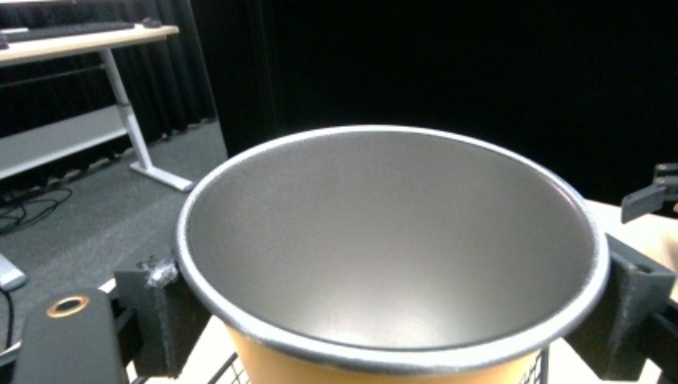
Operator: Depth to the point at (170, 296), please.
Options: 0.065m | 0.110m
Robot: 0.065m
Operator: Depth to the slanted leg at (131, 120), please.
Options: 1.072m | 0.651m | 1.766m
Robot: 1.766m
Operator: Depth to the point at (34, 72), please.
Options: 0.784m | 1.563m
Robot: 1.563m
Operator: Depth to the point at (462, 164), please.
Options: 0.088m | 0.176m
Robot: 0.088m
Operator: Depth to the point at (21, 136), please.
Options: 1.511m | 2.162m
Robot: 1.511m
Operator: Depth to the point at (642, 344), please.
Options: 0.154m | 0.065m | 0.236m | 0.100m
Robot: 0.065m
